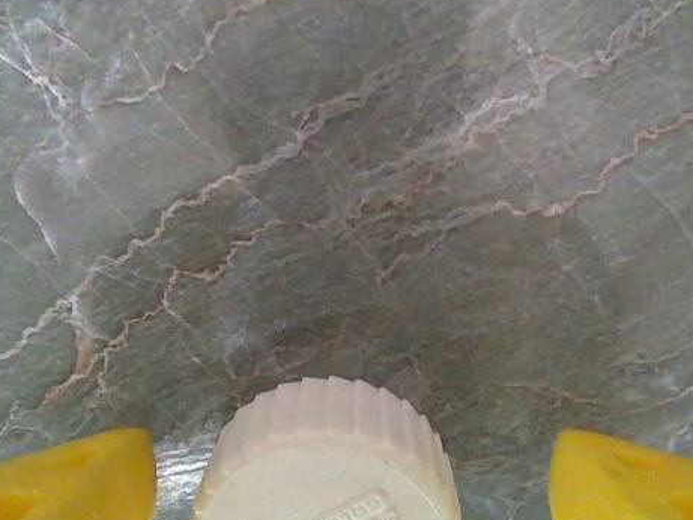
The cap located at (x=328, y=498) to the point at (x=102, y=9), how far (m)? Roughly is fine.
About 0.08m.
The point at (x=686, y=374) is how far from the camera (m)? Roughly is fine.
About 0.10m.
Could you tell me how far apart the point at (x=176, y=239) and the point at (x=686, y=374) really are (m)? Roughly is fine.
About 0.08m.
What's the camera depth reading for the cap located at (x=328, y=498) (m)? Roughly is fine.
About 0.09m.
